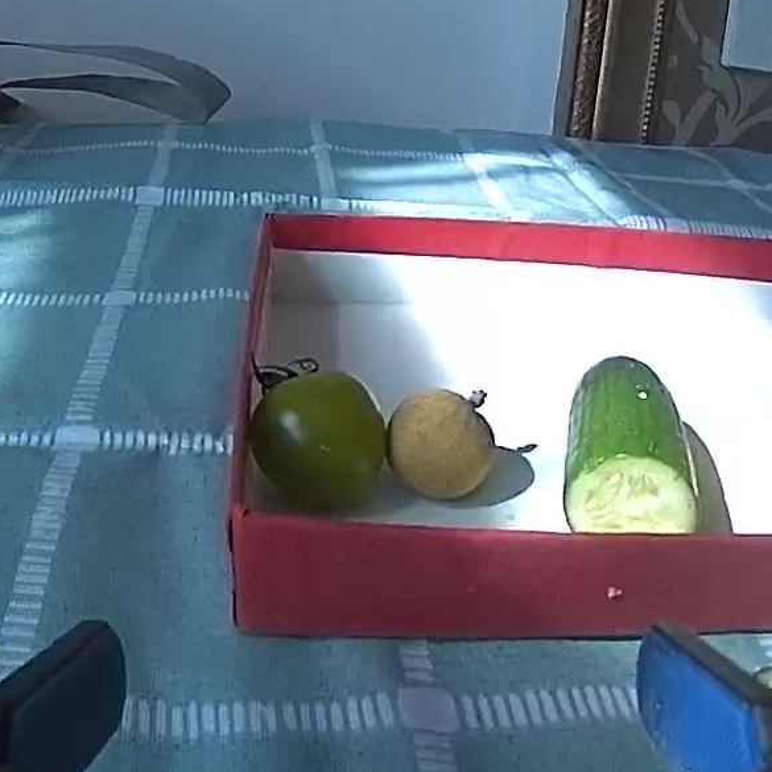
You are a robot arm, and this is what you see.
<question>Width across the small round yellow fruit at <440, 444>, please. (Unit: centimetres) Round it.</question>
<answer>3 centimetres</answer>
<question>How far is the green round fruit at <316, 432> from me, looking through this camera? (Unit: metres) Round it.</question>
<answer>0.24 metres</answer>
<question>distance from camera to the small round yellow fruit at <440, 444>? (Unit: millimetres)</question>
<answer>250 millimetres</answer>
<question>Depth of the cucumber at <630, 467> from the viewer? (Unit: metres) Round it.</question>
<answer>0.23 metres</answer>
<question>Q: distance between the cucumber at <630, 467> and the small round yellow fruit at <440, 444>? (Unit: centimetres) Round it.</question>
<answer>5 centimetres</answer>
